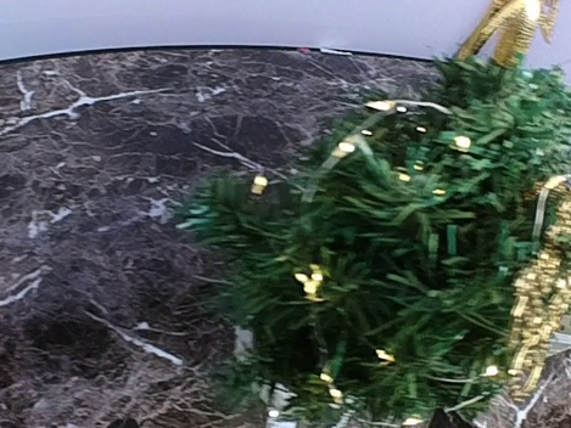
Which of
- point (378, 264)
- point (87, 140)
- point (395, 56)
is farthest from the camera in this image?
point (395, 56)

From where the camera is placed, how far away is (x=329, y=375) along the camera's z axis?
169 mm

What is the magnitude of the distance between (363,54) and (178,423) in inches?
26.54

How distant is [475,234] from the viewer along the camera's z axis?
120 millimetres

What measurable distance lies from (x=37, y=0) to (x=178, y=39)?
20.7cm

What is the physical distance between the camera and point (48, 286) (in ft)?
0.96

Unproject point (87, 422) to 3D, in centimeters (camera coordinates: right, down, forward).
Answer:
(-14.1, 14.9, 24.9)

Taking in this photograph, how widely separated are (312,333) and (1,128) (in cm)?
37.4

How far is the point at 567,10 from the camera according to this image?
642mm

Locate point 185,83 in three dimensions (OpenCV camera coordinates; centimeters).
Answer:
(-12.0, -15.9, 48.0)

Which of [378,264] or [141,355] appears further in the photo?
[141,355]

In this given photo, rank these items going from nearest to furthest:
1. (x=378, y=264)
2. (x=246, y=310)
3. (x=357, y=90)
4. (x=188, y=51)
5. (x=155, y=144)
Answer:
(x=378, y=264) → (x=246, y=310) → (x=155, y=144) → (x=188, y=51) → (x=357, y=90)

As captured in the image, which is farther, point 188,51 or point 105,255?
point 188,51

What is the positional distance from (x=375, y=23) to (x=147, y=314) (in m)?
0.62

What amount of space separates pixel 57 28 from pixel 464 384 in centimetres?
53.8

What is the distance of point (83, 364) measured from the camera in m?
0.27

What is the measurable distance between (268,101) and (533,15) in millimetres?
426

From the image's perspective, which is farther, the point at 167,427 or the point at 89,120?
the point at 89,120

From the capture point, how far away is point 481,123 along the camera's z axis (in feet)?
0.37

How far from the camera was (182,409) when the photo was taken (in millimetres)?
282

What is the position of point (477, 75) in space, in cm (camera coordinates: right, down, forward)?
(6.7, -4.8, 13.0)

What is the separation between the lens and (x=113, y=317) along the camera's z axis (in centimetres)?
30.1

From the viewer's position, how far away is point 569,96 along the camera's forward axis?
12.3cm
